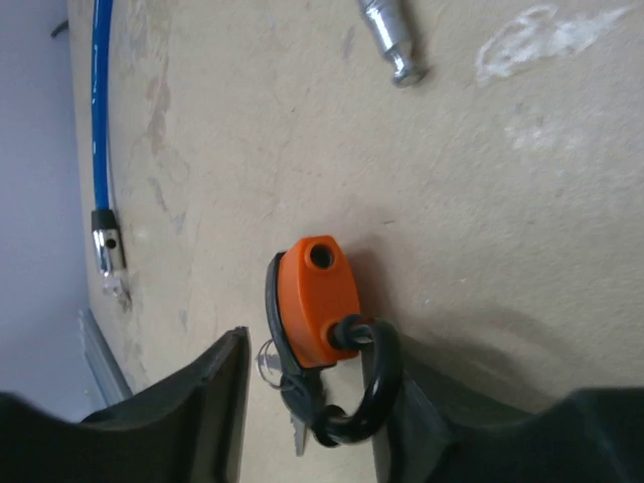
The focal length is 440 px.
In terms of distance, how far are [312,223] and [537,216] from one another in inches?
3.60

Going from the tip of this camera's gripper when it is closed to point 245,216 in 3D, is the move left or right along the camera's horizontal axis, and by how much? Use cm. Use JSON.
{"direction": "left", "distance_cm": 3.5}

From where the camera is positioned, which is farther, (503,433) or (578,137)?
(578,137)

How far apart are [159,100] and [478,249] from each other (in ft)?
0.823

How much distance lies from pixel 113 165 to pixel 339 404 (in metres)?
0.338

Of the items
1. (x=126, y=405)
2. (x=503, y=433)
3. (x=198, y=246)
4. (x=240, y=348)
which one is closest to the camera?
(x=503, y=433)

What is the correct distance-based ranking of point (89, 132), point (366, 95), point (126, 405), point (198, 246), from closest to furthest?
point (126, 405) → point (366, 95) → point (198, 246) → point (89, 132)

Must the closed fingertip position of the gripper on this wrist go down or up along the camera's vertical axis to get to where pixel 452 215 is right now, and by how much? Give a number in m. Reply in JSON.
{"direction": "up", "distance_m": 0.036}

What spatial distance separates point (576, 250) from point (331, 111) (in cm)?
9.6

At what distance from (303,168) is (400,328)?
0.075m

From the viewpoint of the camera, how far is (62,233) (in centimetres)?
59.1

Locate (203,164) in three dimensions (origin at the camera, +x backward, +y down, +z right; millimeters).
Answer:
(-254, -45, -69)

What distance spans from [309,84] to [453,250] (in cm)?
8.7

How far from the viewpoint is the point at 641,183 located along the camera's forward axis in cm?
9.1

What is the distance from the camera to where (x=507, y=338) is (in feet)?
0.390

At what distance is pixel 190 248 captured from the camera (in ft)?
0.941

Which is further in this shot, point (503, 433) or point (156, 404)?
point (156, 404)

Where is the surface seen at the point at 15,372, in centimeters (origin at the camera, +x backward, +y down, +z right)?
(-62.2, 19.3, -44.9)

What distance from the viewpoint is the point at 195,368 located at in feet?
0.328

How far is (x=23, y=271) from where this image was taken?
0.579 meters

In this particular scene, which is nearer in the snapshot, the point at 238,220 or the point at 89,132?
the point at 238,220

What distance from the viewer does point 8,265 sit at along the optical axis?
565mm

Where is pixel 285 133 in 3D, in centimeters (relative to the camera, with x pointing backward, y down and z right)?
(-18.7, -4.6, -1.6)

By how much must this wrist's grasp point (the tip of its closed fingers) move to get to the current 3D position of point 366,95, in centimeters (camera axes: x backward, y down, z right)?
(0.0, -7.7, 2.0)

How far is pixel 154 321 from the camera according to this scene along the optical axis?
0.374 meters

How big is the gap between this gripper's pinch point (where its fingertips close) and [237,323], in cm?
11.0

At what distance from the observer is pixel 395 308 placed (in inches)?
5.90
